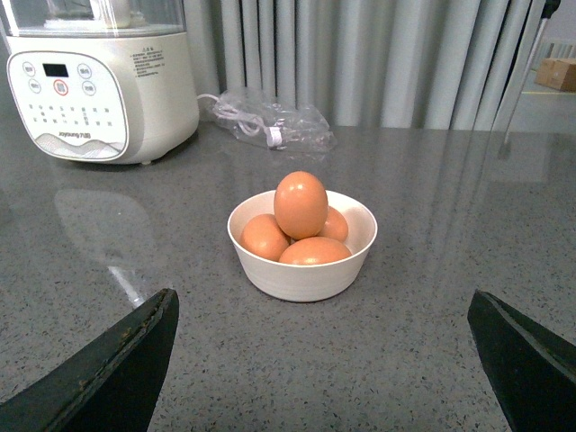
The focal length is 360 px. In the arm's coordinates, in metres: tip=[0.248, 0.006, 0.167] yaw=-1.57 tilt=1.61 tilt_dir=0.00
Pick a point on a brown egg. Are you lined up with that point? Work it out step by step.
Brown egg: pixel (301, 198)
Spot straight below the gripper: below the image
Gap right in the image ≈ -0.001 m
Gap up in the image ≈ 0.163 m
Image right, in the arm's axes = (cos(yaw), sin(yaw)) = (cos(-1.57), sin(-1.57)) = (0.001, -1.000)
Image up, in the arm's axes = (-sin(yaw), cos(yaw)) = (1.000, 0.001)
Move = gap right × image right + gap up × image up = -0.001 × (0.001, -1.000) + 0.163 × (1.000, 0.001) = (0.163, 0.001) m
Target = tip + move = (0.248, 0.006) + (0.163, 0.001) = (0.411, 0.007) m
Length of the move = √(0.163² + 0.001²) = 0.163 m
Lined up (within 0.02 m)? 0.163 ≥ 0.02, so no
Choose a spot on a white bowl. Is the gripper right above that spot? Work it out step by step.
White bowl: pixel (291, 283)
Spot straight below the gripper: below the image
Gap right in the image ≈ -0.009 m
Gap up in the image ≈ 0.125 m
Image right, in the arm's axes = (cos(yaw), sin(yaw)) = (cos(-1.57), sin(-1.57)) = (0.001, -1.000)
Image up, in the arm's axes = (-sin(yaw), cos(yaw)) = (1.000, 0.001)
Move = gap right × image right + gap up × image up = -0.009 × (0.001, -1.000) + 0.125 × (1.000, 0.001) = (0.125, 0.009) m
Target = tip + move = (0.248, 0.006) + (0.125, 0.009) = (0.373, 0.015) m
Length of the move = √(0.125² + 0.009²) = 0.125 m
Lined up (within 0.02 m)? 0.125 ≥ 0.02, so no
